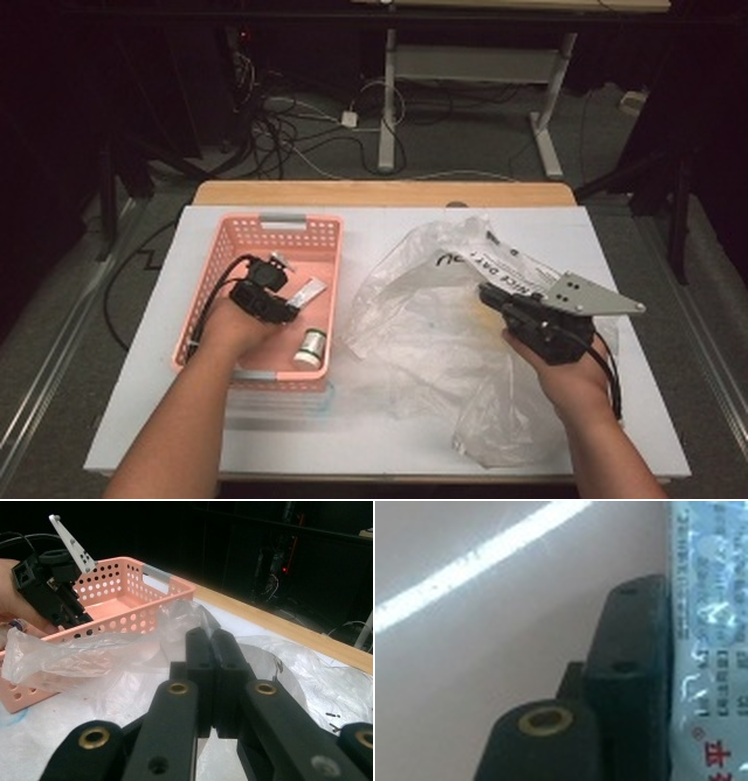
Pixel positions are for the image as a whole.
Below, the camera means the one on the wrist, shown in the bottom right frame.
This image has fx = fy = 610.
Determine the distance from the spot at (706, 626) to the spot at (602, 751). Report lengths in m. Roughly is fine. 0.03 meters
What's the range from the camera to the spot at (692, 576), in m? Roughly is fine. 0.09 meters
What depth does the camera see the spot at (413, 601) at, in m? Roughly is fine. 0.12 meters
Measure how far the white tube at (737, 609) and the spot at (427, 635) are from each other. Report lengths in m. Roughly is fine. 0.05 meters
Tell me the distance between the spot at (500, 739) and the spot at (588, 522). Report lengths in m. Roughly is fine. 0.05 meters
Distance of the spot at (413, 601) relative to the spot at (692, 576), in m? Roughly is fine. 0.05 meters
